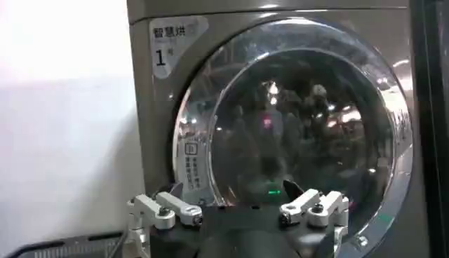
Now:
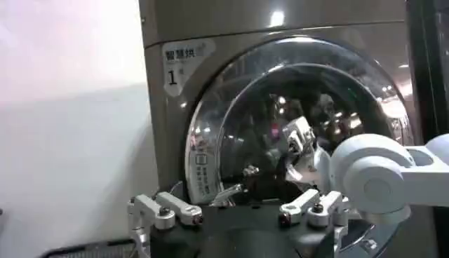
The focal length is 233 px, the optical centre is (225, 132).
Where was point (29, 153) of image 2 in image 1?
[1, 141]
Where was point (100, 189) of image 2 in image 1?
[81, 181]
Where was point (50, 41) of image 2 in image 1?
[26, 20]
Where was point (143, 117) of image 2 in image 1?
[128, 105]
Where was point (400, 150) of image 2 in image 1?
moved
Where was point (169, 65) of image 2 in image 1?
[157, 44]
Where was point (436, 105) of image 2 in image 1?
[434, 98]
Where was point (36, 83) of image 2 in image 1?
[9, 65]
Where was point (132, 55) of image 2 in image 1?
[118, 39]
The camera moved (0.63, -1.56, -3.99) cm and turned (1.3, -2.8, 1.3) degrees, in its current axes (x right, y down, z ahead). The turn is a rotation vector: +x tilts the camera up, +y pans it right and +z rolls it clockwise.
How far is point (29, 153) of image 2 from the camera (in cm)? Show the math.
Match in image 1: (1, 141)
Lens distortion: small
Without the rotation = (1, 141) rotated by (-1.3, 2.8, -1.3) degrees = (22, 151)
Parallax in x = 22 - 29 = -7 px, too small to triangulate
Depth: about 118.6 cm
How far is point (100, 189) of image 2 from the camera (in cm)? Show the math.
Match in image 1: (81, 181)
Lens distortion: small
Without the rotation = (81, 181) rotated by (-1.3, 2.8, -1.3) degrees = (97, 188)
Parallax in x = 97 - 100 = -3 px, too small to triangulate
Depth: about 119.0 cm
